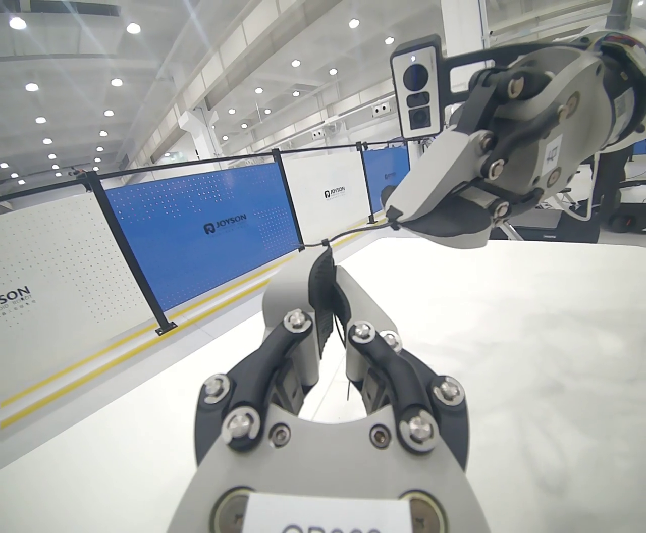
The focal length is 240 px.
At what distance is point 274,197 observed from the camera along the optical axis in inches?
93.38

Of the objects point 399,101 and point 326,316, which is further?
point 399,101

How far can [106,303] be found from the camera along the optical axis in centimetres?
152.7

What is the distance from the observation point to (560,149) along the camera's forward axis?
0.117 m

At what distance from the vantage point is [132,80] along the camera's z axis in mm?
4306

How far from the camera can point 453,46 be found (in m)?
3.502

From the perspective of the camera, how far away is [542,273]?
39.5 centimetres

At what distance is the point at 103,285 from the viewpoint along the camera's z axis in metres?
1.498

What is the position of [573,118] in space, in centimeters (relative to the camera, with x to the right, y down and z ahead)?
(12.2, -7.4, 10.8)

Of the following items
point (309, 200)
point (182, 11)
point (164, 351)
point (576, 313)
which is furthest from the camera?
point (182, 11)

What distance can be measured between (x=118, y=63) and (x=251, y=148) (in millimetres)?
2940

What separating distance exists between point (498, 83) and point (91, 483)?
44.7 centimetres

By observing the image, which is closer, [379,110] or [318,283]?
[318,283]

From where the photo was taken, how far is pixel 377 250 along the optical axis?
67.5cm

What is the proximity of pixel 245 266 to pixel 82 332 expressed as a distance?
1.213 m

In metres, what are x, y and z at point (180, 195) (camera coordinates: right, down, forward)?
(-1.103, -0.536, 1.768)

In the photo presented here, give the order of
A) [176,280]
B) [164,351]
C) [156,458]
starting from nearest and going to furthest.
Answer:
[156,458]
[164,351]
[176,280]

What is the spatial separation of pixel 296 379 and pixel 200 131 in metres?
6.778

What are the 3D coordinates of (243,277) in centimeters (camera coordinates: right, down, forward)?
(-81.0, 9.8, 230.4)

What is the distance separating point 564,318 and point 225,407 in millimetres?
401

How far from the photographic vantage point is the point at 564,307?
0.309 metres

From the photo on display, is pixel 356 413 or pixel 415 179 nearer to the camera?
pixel 415 179

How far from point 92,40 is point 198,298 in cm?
467.3
